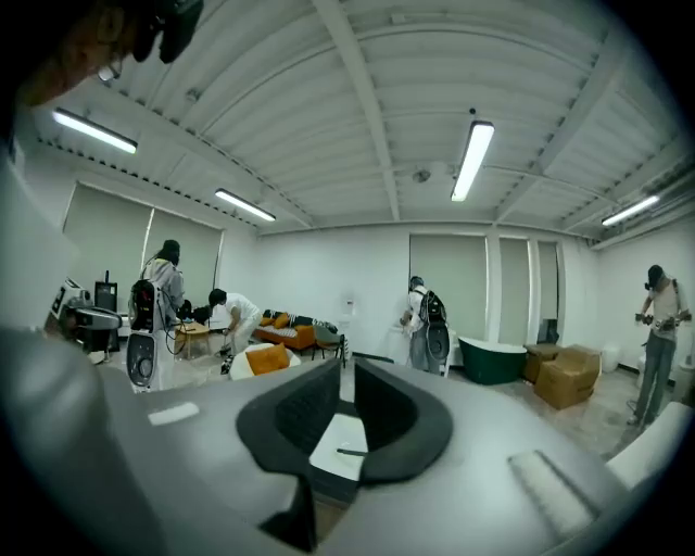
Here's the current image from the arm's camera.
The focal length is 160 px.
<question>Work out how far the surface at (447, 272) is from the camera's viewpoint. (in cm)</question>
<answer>Roughly 287 cm.</answer>
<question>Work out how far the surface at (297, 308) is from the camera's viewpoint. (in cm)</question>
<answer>Roughly 386 cm.</answer>
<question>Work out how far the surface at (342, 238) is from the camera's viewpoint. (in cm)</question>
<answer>Roughly 364 cm.</answer>
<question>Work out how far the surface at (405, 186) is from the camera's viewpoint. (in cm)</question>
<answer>Roughly 220 cm.</answer>
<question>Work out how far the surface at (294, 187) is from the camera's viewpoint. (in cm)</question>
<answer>Roughly 242 cm.</answer>
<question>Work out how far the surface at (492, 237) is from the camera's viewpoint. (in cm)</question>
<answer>Roughly 252 cm.</answer>
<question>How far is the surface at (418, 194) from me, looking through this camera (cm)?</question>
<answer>Roughly 237 cm.</answer>
